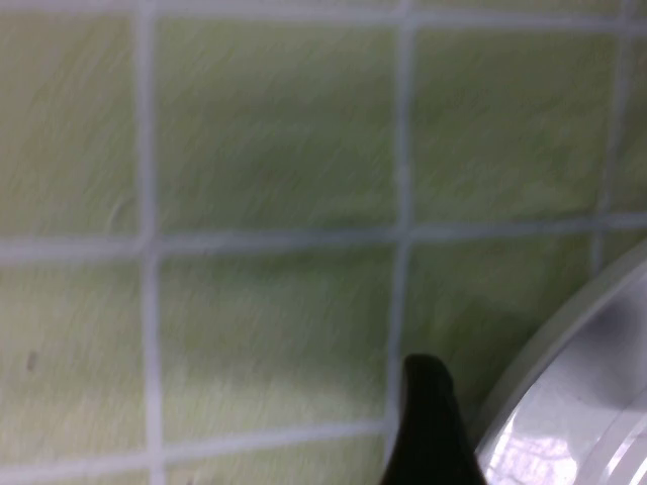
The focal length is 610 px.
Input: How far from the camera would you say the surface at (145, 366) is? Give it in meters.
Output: It's 0.133 meters away.
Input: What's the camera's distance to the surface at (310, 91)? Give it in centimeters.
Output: Maybe 13.6 centimeters.
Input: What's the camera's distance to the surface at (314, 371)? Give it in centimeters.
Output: Around 14.3 centimeters.
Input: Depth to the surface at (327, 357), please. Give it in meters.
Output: About 0.144 meters.
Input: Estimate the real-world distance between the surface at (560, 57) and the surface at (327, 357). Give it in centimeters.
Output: Around 9.2 centimeters, point to point.
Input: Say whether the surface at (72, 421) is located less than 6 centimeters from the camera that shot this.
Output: No
